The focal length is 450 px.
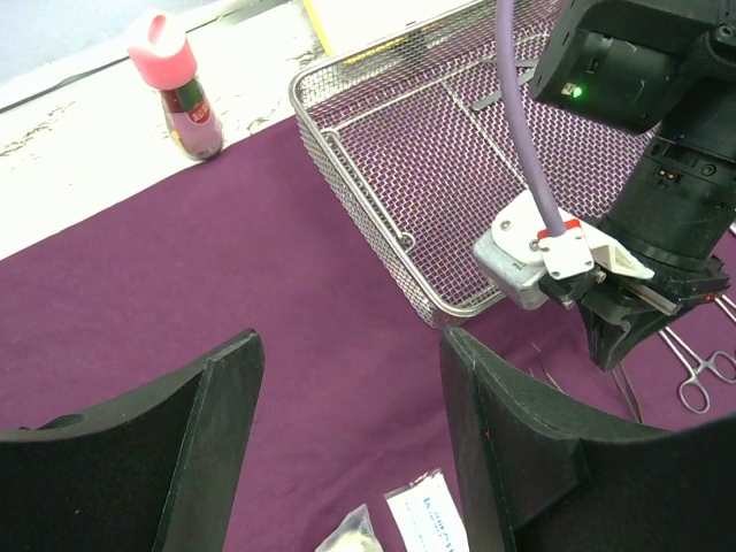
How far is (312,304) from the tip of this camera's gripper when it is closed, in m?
0.235

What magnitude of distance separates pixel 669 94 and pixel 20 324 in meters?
0.461

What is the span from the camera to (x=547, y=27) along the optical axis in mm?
505

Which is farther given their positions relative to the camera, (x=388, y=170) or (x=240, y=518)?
(x=388, y=170)

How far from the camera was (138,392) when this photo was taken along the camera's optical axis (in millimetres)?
91

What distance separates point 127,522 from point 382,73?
1.505 feet

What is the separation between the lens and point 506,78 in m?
0.176

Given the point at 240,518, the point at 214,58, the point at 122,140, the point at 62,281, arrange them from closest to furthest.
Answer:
the point at 240,518 < the point at 62,281 < the point at 122,140 < the point at 214,58

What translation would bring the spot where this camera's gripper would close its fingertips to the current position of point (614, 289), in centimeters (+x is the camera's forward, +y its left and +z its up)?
(8.6, -13.5, 1.5)

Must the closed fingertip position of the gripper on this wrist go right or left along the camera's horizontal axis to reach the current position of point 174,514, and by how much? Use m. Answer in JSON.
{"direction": "left", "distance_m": 0.029}

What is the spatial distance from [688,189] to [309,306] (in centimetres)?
27.1

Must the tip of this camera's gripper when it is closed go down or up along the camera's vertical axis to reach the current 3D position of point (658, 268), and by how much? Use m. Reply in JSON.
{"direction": "up", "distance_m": 0.026}

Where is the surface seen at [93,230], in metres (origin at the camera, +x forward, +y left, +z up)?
(0.387, 0.241, 0.045)

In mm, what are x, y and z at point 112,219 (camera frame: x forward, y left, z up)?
(391, 228, 55)

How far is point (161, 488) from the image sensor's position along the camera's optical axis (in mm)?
76

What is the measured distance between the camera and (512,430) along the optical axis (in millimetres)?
76

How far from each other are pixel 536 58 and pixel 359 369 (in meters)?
0.387

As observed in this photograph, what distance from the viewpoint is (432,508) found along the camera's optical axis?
0.332 metres

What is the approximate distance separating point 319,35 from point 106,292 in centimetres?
30.4

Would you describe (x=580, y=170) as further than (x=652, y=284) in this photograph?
Yes

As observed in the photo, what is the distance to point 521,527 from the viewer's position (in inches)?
2.87

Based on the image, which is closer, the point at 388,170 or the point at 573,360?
the point at 573,360

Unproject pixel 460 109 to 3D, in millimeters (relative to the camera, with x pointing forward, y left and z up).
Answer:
(456, -90, 175)

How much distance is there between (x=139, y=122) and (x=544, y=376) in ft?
1.428

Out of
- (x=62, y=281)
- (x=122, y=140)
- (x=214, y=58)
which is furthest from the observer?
(x=214, y=58)

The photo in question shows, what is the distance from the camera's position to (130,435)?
0.221 ft

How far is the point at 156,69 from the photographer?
12.48 inches
